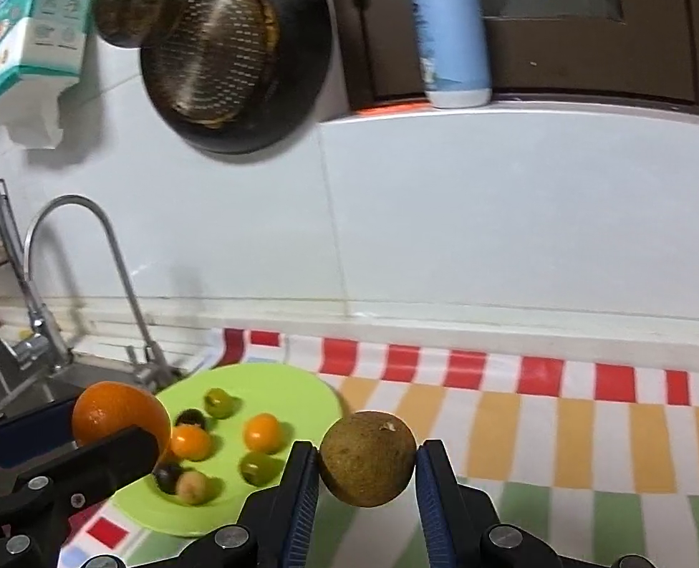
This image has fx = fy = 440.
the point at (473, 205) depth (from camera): 0.38 m
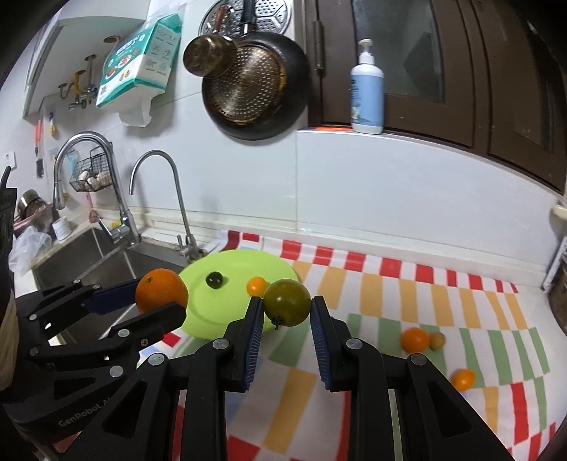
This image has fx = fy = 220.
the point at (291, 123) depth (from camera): 0.35 m
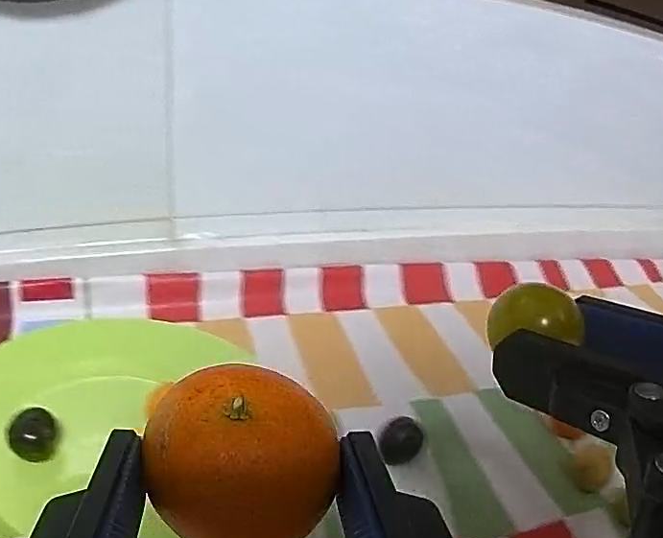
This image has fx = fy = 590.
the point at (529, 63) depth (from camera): 0.47 m
